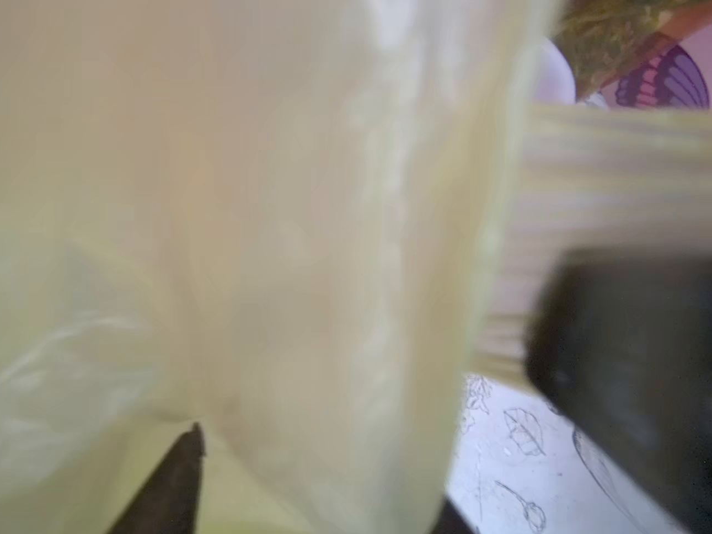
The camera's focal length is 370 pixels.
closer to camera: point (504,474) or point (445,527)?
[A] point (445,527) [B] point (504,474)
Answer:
A
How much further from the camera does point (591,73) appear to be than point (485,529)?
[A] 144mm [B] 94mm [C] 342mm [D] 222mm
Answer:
D
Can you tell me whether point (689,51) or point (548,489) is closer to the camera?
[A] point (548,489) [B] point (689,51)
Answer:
A
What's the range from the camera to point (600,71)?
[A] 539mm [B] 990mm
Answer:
A
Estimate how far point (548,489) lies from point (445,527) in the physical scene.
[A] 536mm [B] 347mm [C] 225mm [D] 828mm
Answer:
B
